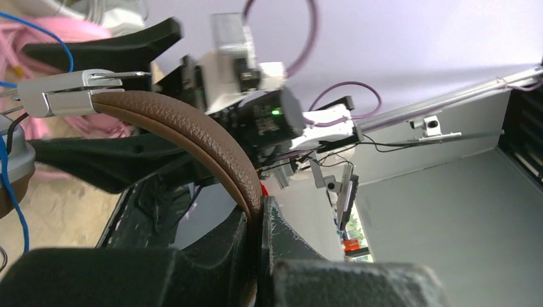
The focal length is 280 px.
Question: Roughly how much farther back than the spot at pixel (201, 68) is the spot at pixel (405, 22)? Reply in plain English.
Answer: The offset in depth of the spot at pixel (405, 22) relative to the spot at pixel (201, 68) is 0.39 m.

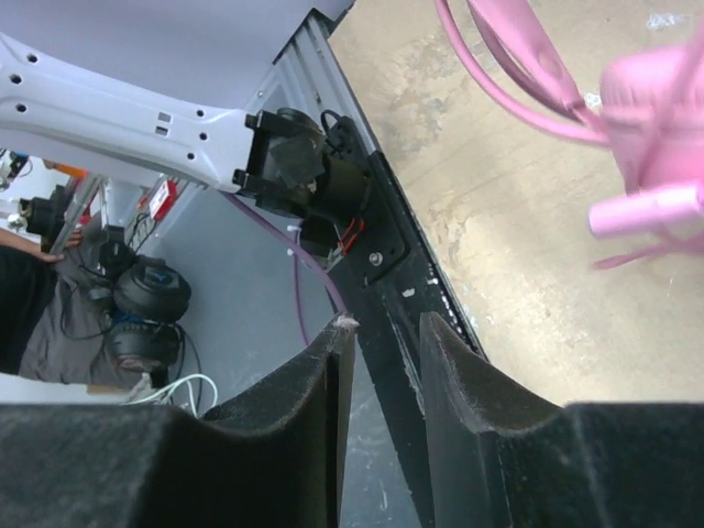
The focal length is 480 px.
Question: Roughly how much farther back than the spot at pixel (44, 26) is the spot at pixel (135, 184)? Reply in plain English.
Answer: The offset in depth of the spot at pixel (135, 184) relative to the spot at pixel (44, 26) is 0.43 m.

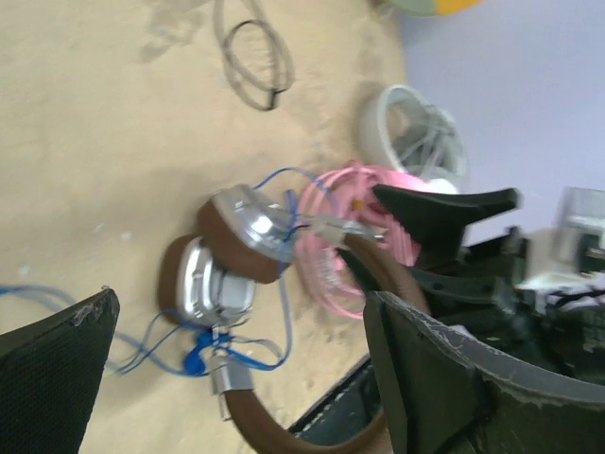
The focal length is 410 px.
Question: Roughly how much farther back than the spot at pixel (38, 374) is the spot at pixel (304, 118)? Reply in plain English.
Answer: The offset in depth of the spot at pixel (304, 118) relative to the spot at pixel (38, 374) is 0.40 m.

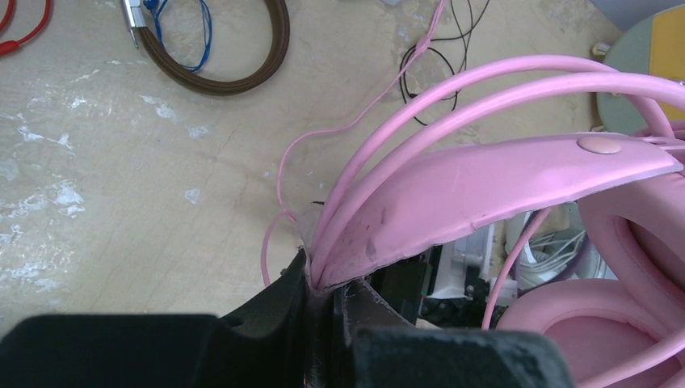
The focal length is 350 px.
Question: Roughly how much farther back than the spot at pixel (370, 188) is the spot at pixel (482, 40)? Reply in plain English.
Answer: The offset in depth of the spot at pixel (482, 40) relative to the spot at pixel (370, 188) is 0.43 m.

